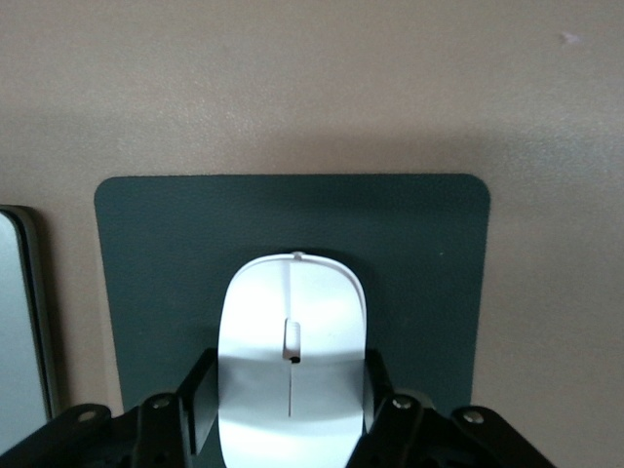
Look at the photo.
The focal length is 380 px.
Measured from the camera, the white mouse seen at 292,302 is 135 mm away.
Relative to the camera, the spot at pixel 274,425 sits at a depth of 144 mm.
The distance between the camera and the spot at pixel 362,24 comes out to 140 mm.
The spot at pixel 422,52 is at a depth of 141 mm.
The range from the camera to the spot at pixel 257,92 is 146 mm.
